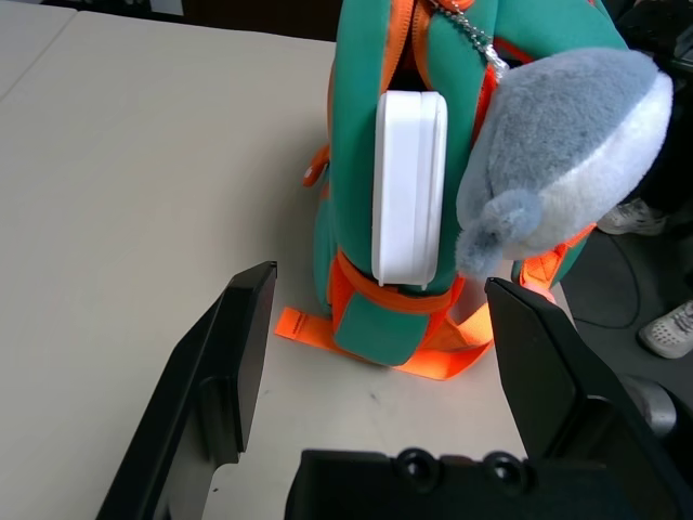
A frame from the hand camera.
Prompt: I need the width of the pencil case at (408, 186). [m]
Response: approximately 0.029 m

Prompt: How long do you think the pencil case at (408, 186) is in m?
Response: approximately 0.085 m

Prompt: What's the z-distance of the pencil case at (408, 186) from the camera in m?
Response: approximately 0.183 m

